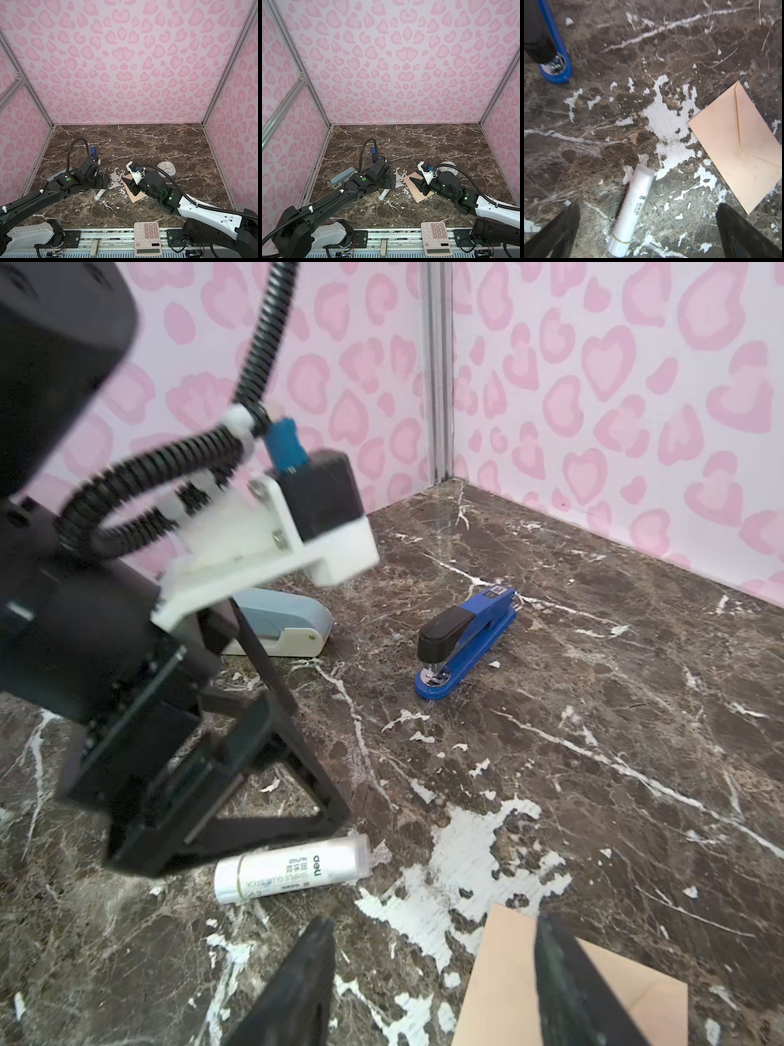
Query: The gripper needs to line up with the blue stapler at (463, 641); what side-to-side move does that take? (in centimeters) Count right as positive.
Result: +3.5
